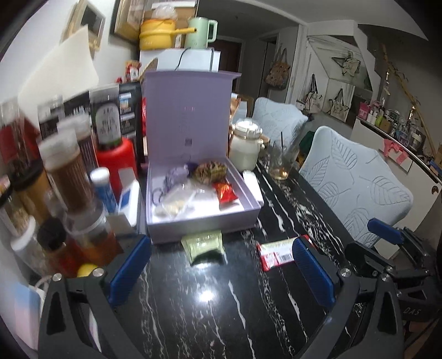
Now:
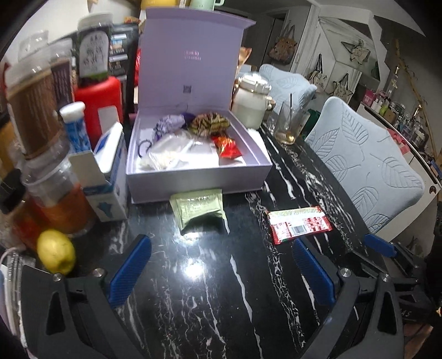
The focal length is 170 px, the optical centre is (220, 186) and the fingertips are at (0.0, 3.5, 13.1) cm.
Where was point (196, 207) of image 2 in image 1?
[202, 245]
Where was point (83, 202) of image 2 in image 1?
[115, 244]
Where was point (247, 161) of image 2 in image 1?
[242, 202]
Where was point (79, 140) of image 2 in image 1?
[108, 198]
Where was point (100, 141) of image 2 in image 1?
[122, 196]
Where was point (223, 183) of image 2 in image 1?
[222, 225]
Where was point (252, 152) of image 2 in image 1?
[246, 195]
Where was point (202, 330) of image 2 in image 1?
[207, 335]
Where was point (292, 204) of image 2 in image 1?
[282, 236]
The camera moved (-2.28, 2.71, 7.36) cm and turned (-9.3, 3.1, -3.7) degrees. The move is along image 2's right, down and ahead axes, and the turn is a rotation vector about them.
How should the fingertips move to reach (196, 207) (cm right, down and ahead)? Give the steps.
Match in image 1: (202, 245)
Lens distortion: small
Corrected for the turn = (202, 245) rotated by (9.3, -3.1, 3.7) degrees = (191, 214)
Parallax in y = 214 − 207 = 7 px, too small to triangulate
Depth ≈ 23.3 cm
Right of the camera = (x − centre x) × depth / focal length = (196 − 220) × 23.3 / 170 = -3.3 cm
Down from the camera = (y − centre y) × depth / focal length = (207 − 186) × 23.3 / 170 = 2.9 cm
From the fingertips = (right, down, depth) − fingertips = (-3.3, 2.9, 23.3) − (0.0, 3.5, 13.1) = (-3.3, -0.6, 10.2) cm
Between the fingers? no
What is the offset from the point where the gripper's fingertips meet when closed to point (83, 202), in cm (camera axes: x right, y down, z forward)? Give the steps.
Match in image 1: (115, 244)
Lens distortion: too large to triangulate
Depth ≈ 15.7 cm
Right of the camera ≈ -16.6 cm
Down from the camera ≈ 1.9 cm
From the fingertips = (right, down, depth) − fingertips = (-16.6, 1.9, 15.7) − (0.0, 3.5, 13.1) = (-16.6, -1.6, 2.6) cm
Between the fingers? no
